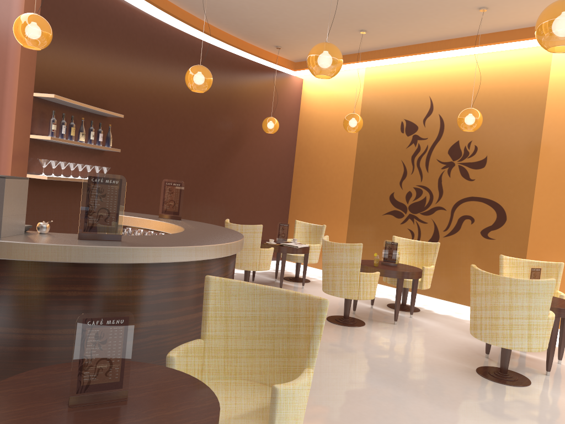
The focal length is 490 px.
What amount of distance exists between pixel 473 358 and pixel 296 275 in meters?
3.85

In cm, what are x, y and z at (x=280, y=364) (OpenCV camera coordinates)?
(-1, 82, 264)

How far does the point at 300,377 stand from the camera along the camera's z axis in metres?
2.27

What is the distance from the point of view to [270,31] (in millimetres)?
7755

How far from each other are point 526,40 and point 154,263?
19.7 feet

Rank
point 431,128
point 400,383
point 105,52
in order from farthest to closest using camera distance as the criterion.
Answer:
point 431,128 > point 105,52 > point 400,383

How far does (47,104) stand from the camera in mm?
5421

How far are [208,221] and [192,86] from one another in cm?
357

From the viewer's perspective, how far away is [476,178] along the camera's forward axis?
7.29 meters

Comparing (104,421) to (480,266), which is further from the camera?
(480,266)

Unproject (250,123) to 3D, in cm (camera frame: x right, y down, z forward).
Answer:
(-58, -163, 899)

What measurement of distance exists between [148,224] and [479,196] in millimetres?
4883

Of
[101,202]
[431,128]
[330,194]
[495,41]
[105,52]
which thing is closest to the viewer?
[101,202]

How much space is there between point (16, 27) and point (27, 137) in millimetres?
1518

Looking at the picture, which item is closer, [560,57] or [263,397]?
[263,397]

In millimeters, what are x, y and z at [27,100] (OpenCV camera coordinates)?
(-2721, -1191, 5218)

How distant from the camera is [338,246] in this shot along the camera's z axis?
5.69 m

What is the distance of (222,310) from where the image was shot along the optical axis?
2.71 meters

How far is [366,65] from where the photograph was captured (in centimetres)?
866

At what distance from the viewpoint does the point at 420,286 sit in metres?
6.89

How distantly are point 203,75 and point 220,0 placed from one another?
2.03m

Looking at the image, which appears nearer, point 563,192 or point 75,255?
point 75,255

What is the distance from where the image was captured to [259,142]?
9.19 metres
